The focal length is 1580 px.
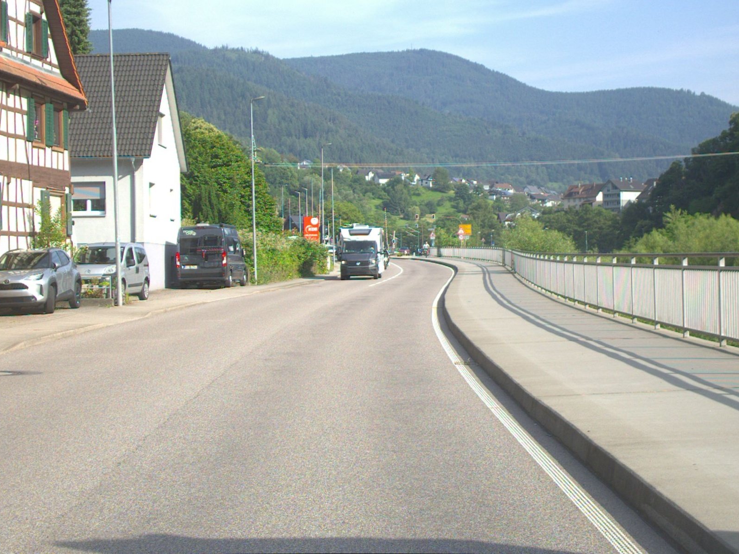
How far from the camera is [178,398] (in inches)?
654

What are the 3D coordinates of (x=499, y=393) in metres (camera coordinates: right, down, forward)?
(1.44, 1.28, 17.54)

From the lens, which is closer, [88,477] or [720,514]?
[720,514]

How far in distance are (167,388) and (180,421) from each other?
11.3 ft

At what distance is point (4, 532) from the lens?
347 inches

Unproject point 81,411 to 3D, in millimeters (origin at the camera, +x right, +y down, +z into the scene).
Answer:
(-2816, 1306, 15415)

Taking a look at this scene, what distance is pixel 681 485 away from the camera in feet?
30.4

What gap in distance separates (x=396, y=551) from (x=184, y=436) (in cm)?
543

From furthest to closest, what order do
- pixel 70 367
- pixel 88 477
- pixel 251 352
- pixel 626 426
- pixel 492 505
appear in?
pixel 251 352
pixel 70 367
pixel 626 426
pixel 88 477
pixel 492 505

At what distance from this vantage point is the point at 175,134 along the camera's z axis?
63113 mm

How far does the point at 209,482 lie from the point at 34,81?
107 ft

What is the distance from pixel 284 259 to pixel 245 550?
2601 inches

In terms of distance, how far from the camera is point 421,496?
394 inches

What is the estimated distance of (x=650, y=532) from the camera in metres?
8.84

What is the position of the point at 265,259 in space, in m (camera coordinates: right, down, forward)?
(-4.55, -0.76, 69.02)

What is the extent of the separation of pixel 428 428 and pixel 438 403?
7.75ft

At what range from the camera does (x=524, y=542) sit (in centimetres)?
851

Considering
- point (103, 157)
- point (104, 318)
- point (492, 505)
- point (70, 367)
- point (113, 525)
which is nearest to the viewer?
point (113, 525)

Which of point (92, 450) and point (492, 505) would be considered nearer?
point (492, 505)

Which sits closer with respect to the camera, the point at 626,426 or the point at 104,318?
the point at 626,426

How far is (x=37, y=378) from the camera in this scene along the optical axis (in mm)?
19393

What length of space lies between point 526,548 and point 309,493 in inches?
87.7

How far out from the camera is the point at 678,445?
11.1 metres
